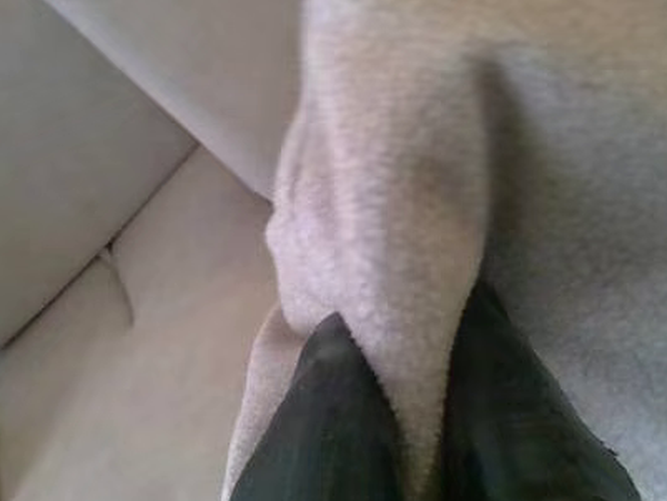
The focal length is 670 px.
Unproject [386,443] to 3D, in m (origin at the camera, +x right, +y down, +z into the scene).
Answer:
(0.005, 0.018, 0.061)

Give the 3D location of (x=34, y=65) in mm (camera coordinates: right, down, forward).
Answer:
(-441, -271, 979)

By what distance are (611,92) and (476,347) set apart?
30mm

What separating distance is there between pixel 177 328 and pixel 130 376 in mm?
86

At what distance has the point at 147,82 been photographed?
30.38 inches

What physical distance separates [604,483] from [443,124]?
0.124 ft

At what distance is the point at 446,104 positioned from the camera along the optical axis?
67mm

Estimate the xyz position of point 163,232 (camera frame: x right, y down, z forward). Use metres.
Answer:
(-0.261, -0.027, 1.024)

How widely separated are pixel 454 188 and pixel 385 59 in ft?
0.05

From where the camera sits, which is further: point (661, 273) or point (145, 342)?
point (145, 342)

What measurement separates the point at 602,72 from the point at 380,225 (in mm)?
28

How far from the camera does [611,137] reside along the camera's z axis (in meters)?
0.07

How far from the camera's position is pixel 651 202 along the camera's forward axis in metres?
0.07

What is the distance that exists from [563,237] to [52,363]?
103.0cm

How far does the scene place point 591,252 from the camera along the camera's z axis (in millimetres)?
81

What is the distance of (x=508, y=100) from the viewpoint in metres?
0.07

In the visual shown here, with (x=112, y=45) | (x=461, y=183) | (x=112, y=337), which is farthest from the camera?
(x=112, y=337)

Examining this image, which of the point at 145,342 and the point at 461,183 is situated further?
the point at 145,342

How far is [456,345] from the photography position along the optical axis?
2.71 inches

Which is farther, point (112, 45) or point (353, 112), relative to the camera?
point (112, 45)

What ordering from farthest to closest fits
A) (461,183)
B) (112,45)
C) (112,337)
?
(112,337) → (112,45) → (461,183)

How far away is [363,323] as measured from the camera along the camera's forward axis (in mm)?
69

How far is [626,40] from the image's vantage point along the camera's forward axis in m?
0.07
